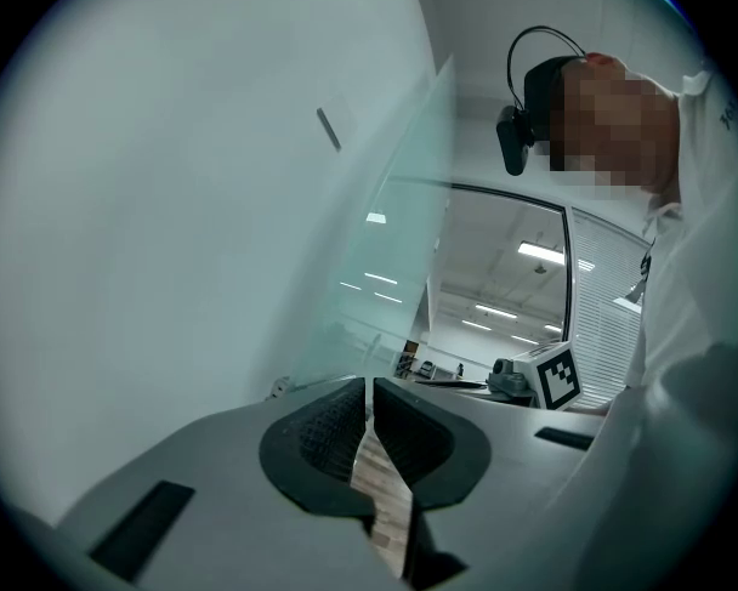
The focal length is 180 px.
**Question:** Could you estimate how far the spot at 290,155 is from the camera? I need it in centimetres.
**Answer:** The depth is 20.7 centimetres.

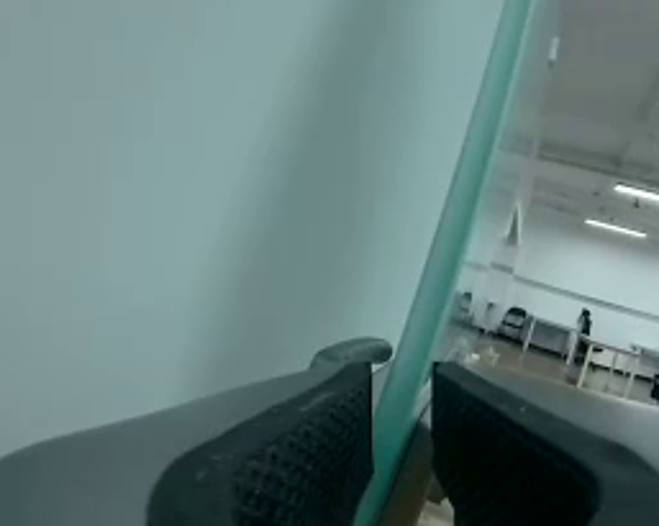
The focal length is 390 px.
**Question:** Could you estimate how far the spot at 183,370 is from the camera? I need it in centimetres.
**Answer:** The depth is 22.5 centimetres.

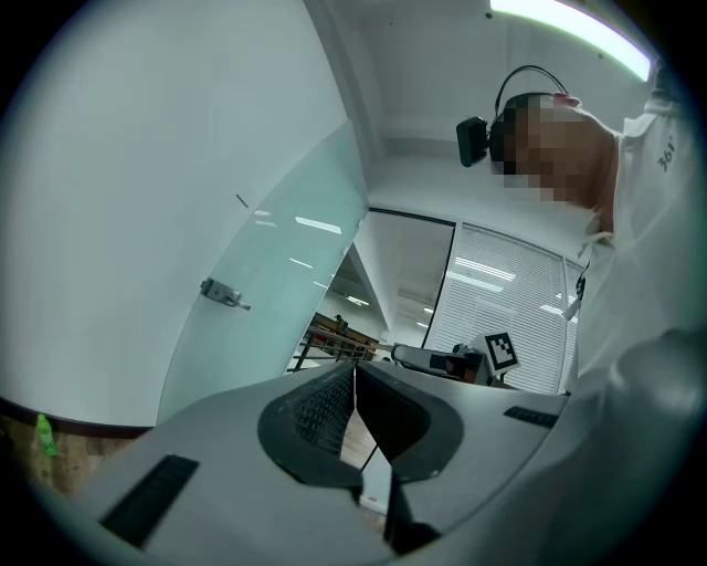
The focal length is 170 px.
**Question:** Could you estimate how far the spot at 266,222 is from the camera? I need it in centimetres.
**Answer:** The depth is 71.1 centimetres.

